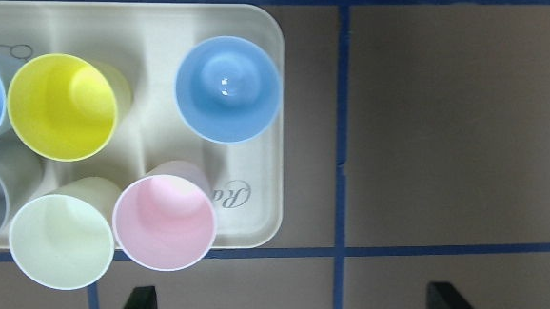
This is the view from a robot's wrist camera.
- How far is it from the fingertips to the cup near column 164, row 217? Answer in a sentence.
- The separation between the fingertips and the cup near column 164, row 217 measures 21.4 cm.
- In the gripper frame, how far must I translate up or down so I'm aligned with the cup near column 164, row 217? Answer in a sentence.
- The up/down move of the end effector in its own frame that lines it up with the cup near column 164, row 217 is 2.9 cm down.
